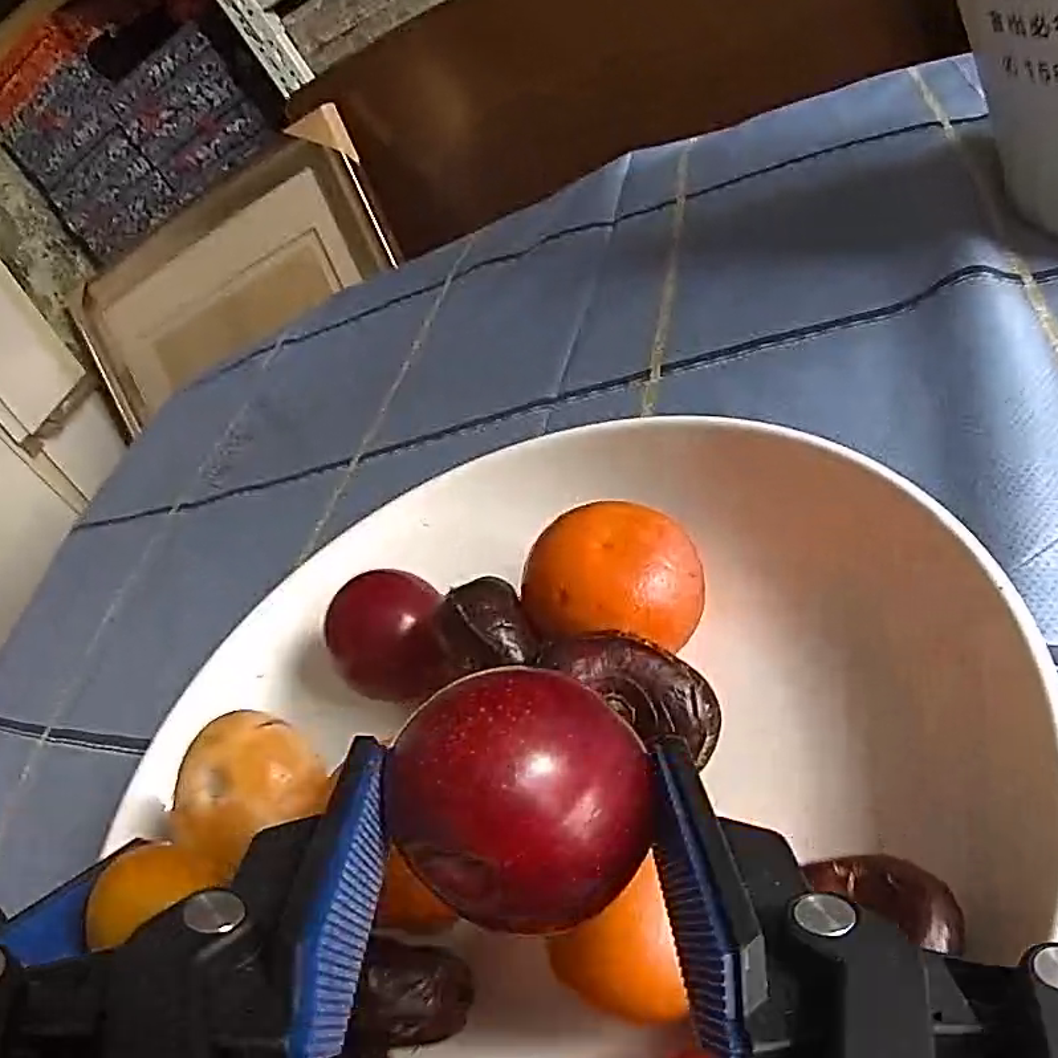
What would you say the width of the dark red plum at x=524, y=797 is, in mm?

40 millimetres

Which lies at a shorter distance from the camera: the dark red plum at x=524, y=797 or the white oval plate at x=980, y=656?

The dark red plum

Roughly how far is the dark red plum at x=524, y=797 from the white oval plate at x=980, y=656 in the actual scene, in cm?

10.1 centimetres

